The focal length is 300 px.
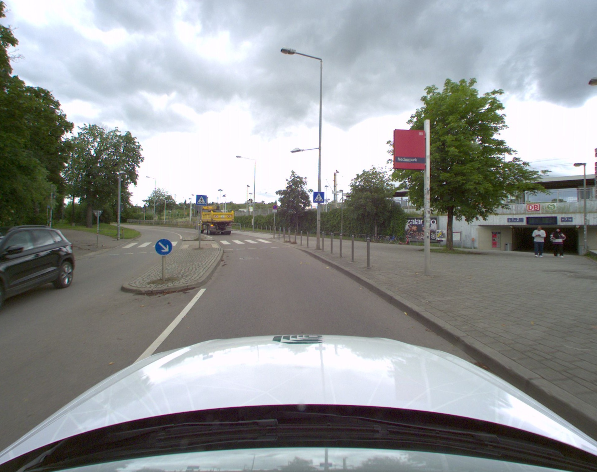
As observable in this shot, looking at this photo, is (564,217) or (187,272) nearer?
(187,272)

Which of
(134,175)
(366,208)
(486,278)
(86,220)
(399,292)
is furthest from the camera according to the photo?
(86,220)

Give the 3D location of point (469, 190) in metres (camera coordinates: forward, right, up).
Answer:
(17.10, 9.55, 2.52)

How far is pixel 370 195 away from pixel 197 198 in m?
22.2

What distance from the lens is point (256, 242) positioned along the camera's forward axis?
2261 centimetres

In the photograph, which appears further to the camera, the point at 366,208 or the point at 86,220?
the point at 86,220

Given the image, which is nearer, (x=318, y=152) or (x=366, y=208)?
(x=318, y=152)

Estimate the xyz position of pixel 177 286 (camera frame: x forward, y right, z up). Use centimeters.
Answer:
(724, -287, -118)

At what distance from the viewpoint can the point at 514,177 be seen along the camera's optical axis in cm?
1727

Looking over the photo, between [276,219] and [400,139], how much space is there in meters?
42.8

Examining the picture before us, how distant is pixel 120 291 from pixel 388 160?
1864 centimetres

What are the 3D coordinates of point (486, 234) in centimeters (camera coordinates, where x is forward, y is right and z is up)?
(3141, 1918, 22)

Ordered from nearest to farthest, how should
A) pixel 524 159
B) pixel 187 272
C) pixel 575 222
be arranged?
1. pixel 187 272
2. pixel 524 159
3. pixel 575 222

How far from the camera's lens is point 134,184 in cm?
4242

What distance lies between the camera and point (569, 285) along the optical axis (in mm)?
6769

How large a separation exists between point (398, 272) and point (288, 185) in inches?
1436

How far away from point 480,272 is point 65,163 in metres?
22.7

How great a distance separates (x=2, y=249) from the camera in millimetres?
6969

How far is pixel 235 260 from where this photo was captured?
41.1ft

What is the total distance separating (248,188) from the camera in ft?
187

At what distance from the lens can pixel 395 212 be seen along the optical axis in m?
36.8

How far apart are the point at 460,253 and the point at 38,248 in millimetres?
18431

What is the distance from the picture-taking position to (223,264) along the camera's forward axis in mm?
11346
